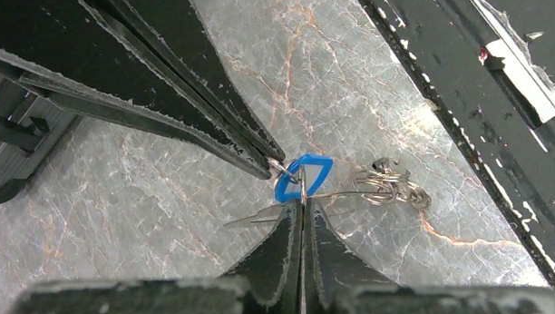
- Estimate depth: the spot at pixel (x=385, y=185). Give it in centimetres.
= 29.5
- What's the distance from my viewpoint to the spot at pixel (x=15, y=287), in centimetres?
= 44.8
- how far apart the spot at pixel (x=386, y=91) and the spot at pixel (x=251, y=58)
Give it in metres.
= 0.128
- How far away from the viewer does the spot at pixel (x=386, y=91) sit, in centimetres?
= 30.5
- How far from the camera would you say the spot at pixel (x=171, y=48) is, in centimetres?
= 9.6
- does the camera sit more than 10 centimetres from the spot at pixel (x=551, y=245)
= yes
